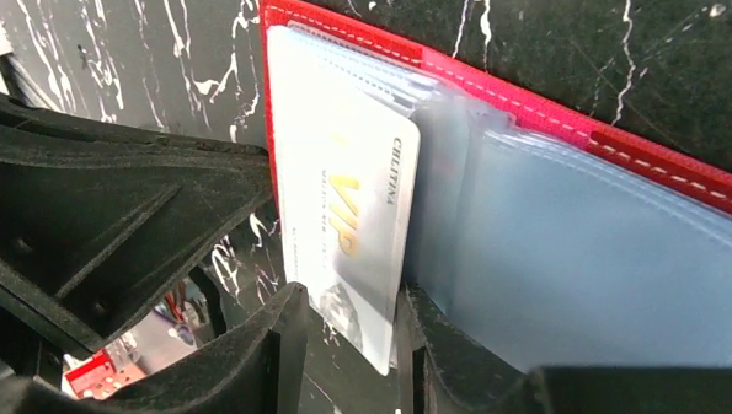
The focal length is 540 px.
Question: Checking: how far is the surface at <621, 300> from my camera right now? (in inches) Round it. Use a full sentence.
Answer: The distance between the lens and the surface at <621, 300> is 4 in.

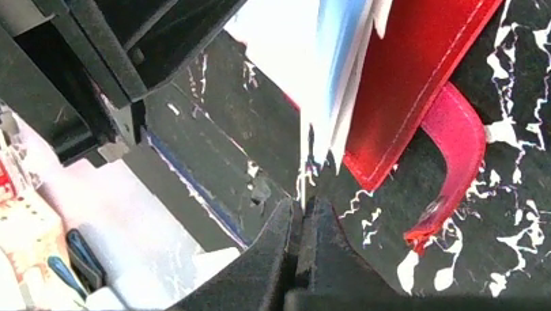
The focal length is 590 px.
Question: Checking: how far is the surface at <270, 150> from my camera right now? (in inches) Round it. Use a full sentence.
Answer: The distance between the lens and the surface at <270, 150> is 11 in.

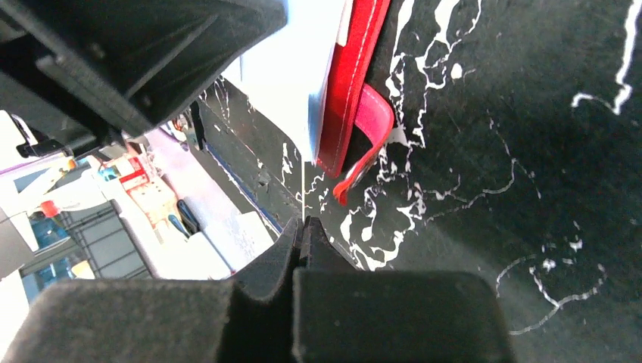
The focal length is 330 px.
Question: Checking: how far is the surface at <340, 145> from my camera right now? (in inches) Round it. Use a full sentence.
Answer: The distance between the lens and the surface at <340, 145> is 6 in.

